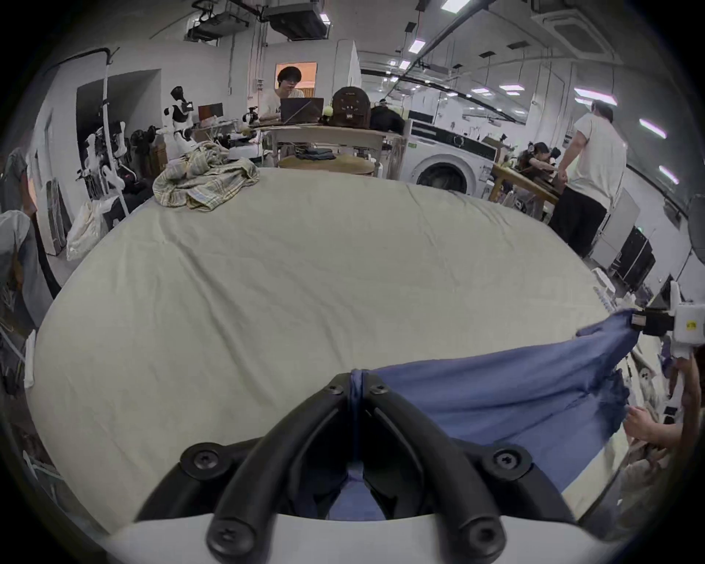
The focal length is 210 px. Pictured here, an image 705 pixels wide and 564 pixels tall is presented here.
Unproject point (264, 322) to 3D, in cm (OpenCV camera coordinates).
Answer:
(-11.1, 5.0, 24.6)

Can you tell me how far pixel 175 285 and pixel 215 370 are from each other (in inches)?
6.87

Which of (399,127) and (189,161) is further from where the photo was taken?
(399,127)

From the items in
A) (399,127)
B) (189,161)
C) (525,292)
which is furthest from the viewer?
(399,127)

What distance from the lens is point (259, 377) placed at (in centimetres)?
19.6

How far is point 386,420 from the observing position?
0.07 m

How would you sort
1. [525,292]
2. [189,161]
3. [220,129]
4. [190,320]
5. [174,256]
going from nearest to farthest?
[190,320] < [174,256] < [525,292] < [189,161] < [220,129]

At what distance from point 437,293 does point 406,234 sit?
0.17 m

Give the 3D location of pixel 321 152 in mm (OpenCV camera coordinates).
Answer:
(-272, -1112, 1549)

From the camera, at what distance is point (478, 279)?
0.37 m

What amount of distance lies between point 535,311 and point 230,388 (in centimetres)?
53.0

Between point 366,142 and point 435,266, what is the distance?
3.687 feet

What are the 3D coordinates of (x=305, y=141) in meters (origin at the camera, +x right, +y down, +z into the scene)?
(-0.321, -0.950, 1.183)

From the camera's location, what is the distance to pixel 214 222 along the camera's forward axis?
1.293 ft

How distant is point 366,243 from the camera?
0.40m

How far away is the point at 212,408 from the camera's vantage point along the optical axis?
0.524 ft

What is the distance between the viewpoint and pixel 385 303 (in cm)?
29.6

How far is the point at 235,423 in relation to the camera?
0.512ft

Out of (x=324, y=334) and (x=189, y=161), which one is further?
(x=189, y=161)

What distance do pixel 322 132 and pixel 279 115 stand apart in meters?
0.55

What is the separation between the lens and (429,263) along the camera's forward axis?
37.9cm

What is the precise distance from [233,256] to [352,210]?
0.987 ft
